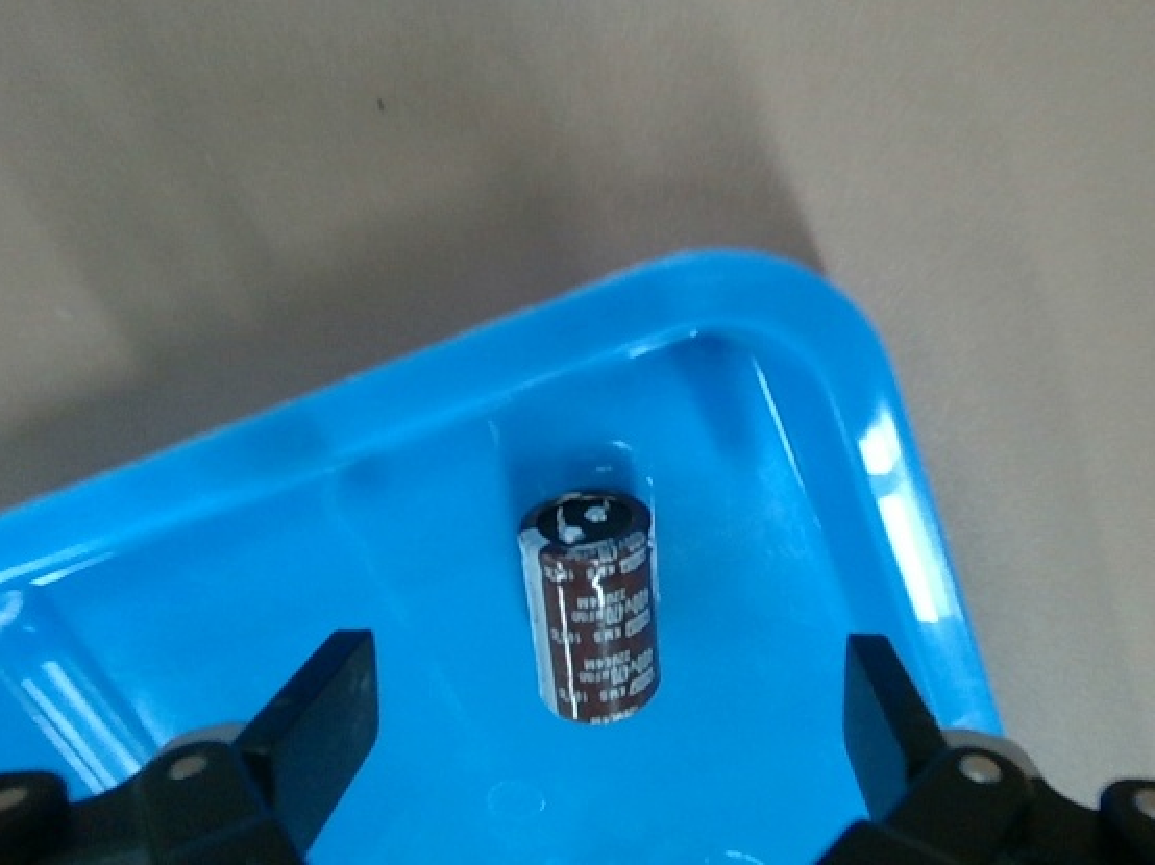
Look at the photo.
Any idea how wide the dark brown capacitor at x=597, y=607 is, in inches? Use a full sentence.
From the image, the width of the dark brown capacitor at x=597, y=607 is estimated at 1.1 inches.
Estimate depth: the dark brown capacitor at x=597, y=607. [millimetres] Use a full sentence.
The dark brown capacitor at x=597, y=607 appears at a camera distance of 174 millimetres.
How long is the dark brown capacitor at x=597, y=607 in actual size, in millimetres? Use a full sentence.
Based on the photo, the length of the dark brown capacitor at x=597, y=607 is estimated at 53 millimetres.
